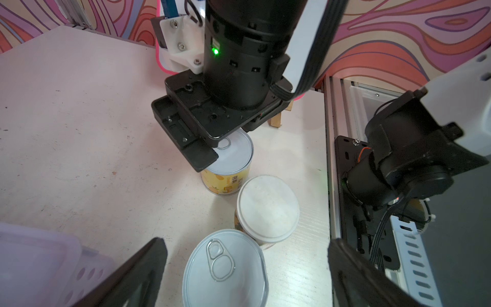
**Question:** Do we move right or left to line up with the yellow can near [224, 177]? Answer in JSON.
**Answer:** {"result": "left"}

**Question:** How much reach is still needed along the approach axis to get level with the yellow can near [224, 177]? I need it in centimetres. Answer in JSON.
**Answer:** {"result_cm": 11.0}

